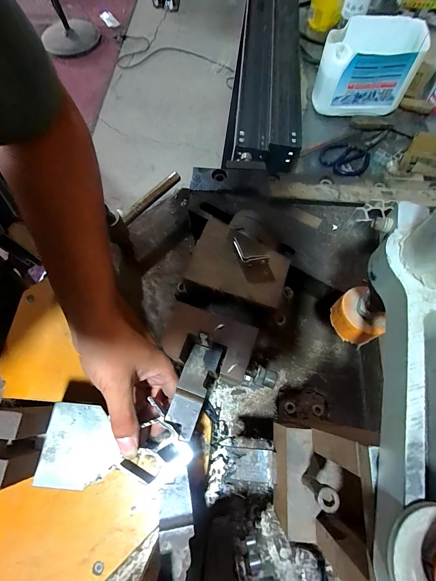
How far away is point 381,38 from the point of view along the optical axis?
0.63 m

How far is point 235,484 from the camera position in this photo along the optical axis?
0.31m

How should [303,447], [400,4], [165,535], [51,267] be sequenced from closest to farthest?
[303,447] < [165,535] < [51,267] < [400,4]

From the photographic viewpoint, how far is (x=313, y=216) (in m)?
0.38

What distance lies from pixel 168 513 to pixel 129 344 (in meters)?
0.15

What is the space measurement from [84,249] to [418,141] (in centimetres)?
69.4

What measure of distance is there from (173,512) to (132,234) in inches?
13.82

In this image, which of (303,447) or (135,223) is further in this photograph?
(135,223)

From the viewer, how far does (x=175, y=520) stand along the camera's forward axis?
239 millimetres

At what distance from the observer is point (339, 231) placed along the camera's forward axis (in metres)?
0.38

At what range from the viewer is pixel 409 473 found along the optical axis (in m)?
0.11

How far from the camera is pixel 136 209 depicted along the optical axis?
15.07 inches

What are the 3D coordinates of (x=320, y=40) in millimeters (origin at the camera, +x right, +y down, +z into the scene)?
(303, -741, 831)

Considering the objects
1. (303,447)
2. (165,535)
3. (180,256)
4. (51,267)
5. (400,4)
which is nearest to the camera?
(303,447)

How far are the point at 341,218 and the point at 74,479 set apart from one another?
1.380 feet

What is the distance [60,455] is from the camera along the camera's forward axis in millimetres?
257

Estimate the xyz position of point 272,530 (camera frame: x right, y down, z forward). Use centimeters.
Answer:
(5.8, 25.6, 29.5)

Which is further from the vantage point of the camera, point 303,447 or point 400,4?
point 400,4

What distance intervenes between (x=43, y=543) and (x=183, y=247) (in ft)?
1.24

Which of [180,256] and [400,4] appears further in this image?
[400,4]

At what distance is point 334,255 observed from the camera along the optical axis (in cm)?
35.9

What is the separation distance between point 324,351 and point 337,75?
24.44 inches

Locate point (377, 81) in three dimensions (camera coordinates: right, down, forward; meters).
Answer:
(0.355, -0.466, 0.625)
